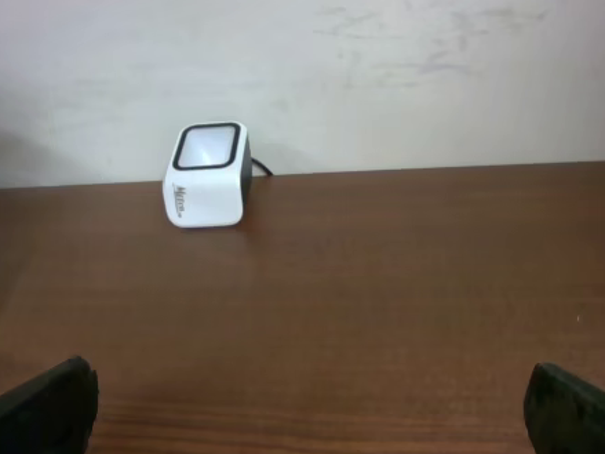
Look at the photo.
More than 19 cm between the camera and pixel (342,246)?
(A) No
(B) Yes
B
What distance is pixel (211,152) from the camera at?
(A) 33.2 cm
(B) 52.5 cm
B
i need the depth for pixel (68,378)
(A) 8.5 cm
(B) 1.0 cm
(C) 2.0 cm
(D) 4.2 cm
A
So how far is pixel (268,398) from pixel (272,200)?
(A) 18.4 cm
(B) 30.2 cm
B
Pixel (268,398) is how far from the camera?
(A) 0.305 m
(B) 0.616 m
A
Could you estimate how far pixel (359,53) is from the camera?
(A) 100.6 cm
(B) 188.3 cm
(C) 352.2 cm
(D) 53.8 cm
D
